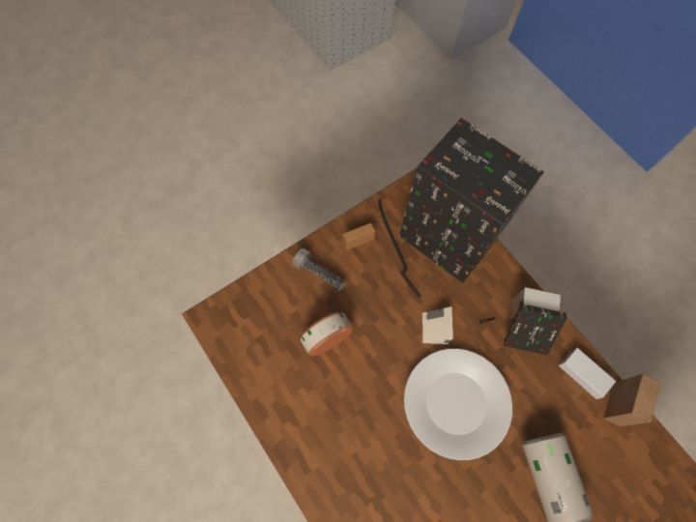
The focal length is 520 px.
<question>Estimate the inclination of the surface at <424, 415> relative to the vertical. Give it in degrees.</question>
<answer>68</answer>
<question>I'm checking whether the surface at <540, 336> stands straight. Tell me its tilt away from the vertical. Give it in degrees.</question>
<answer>31</answer>
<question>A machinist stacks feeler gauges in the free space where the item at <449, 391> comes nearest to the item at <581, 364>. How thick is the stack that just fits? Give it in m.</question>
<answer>0.10</answer>
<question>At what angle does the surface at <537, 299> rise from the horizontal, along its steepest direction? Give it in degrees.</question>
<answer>0</answer>
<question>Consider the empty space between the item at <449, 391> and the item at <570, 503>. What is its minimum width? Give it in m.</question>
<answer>0.03</answer>
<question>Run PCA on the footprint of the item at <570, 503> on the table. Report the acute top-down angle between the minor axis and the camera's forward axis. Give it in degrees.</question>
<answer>77</answer>
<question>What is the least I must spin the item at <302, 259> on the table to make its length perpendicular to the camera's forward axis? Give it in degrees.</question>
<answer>34</answer>
